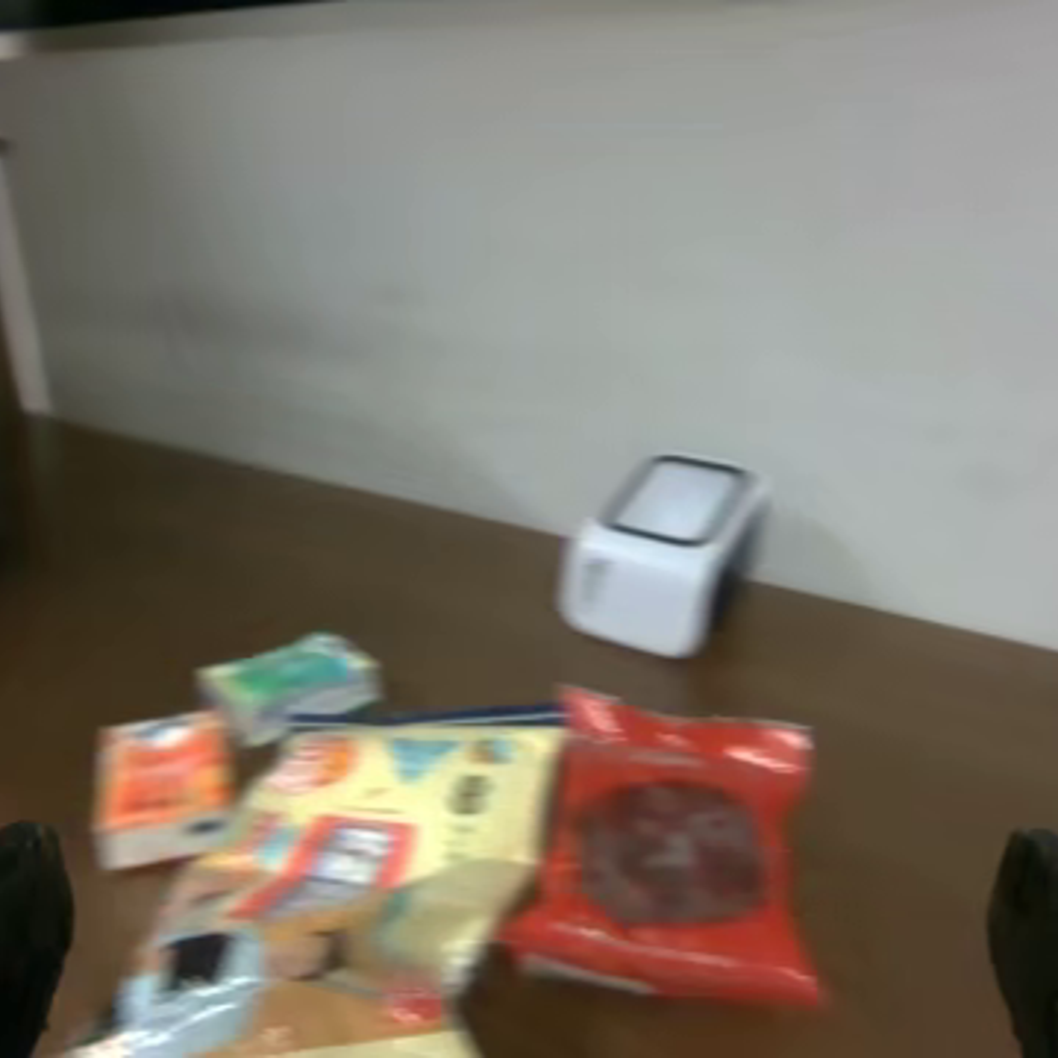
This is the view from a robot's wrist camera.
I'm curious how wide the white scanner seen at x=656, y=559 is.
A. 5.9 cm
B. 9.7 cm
B

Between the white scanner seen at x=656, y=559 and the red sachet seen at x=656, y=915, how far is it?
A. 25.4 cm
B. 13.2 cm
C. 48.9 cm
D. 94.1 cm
A

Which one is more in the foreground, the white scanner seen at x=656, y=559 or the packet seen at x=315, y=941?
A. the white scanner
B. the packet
B

